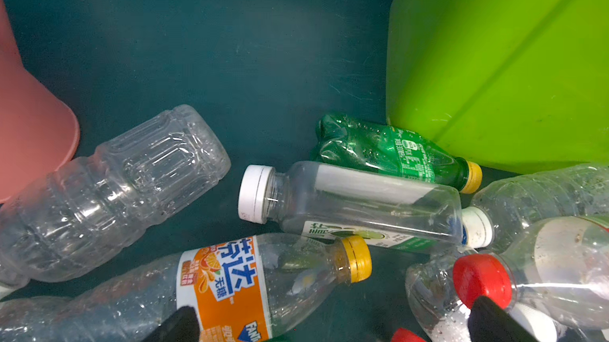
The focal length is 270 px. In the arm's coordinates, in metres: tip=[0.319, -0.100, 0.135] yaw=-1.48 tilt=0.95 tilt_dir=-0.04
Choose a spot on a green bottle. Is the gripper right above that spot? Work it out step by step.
Green bottle: pixel (356, 144)
Where the gripper would land: (302, 310)
Gap right in the image: about 0.039 m
Gap up in the image: about 0.108 m
Image right, in the arm's axes = (cos(yaw), sin(yaw)) = (cos(-1.48), sin(-1.48)) = (0.091, -0.996)
Image up, in the arm's axes = (-sin(yaw), cos(yaw)) = (0.996, 0.091)
Move = gap right * image right + gap up * image up = 0.039 * (0.091, -0.996) + 0.108 * (0.996, 0.091) = (0.111, -0.029) m
Goal = tip + move = (0.319, -0.100) + (0.111, -0.029) = (0.430, -0.129) m
Distance to move = sqrt(0.111^2 + (-0.029)^2) = 0.115 m
Lined up (within 0.02 m)? 0.115 >= 0.02, so no
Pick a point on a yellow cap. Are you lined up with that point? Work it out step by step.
Yellow cap: pixel (356, 250)
Where the gripper would land: (302, 310)
Gap right in the image: about 0.037 m
Gap up in the image: about 0.034 m
Image right, in the arm's axes = (cos(yaw), sin(yaw)) = (cos(-1.48), sin(-1.48)) = (0.091, -0.996)
Image up, in the arm's axes = (-sin(yaw), cos(yaw)) = (0.996, 0.091)
Move = gap right * image right + gap up * image up = 0.037 * (0.091, -0.996) + 0.034 * (0.996, 0.091) = (0.037, -0.034) m
Goal = tip + move = (0.319, -0.100) + (0.037, -0.034) = (0.356, -0.134) m
Distance to move = sqrt(0.037^2 + (-0.034)^2) = 0.050 m
Lined up (within 0.02 m)? 0.050 >= 0.02, so no
